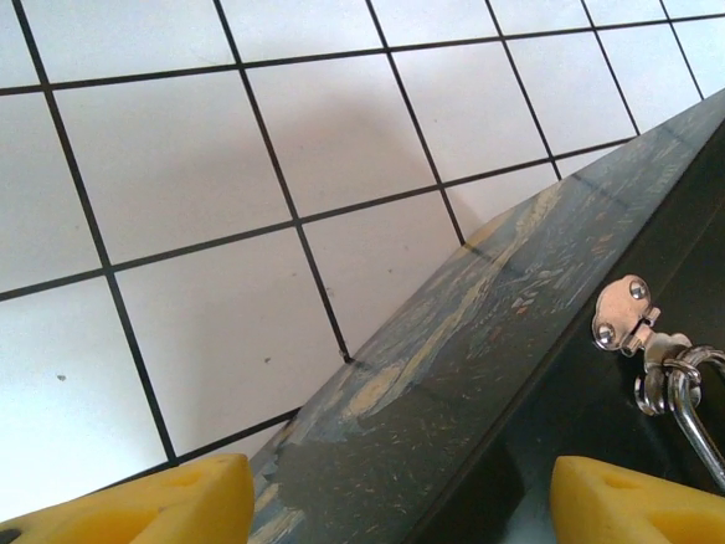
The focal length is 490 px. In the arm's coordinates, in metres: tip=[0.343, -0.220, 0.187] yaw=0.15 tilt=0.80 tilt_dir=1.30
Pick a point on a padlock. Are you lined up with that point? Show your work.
Padlock: pixel (720, 422)
Spot straight below the gripper: (290, 451)
Error right in the picture ≈ 0.091 m
Error up in the picture ≈ 0.011 m
Picture right, in the arm's axes = (cos(yaw), sin(yaw)) = (cos(0.15), sin(0.15)) = (0.989, 0.149)
Picture up, in the arm's axes = (-sin(yaw), cos(yaw)) = (-0.149, 0.989)
Move = error right · picture right + error up · picture up = 0.091 · (0.989, 0.149) + 0.011 · (-0.149, 0.989) = (0.088, 0.024) m
New position = tip + move = (0.343, -0.220) + (0.088, 0.024) = (0.431, -0.196) m
Distance to move = √(0.088² + 0.024²) = 0.091 m
Lined up (within 0.02 m)? 0.091 ≥ 0.02, so no
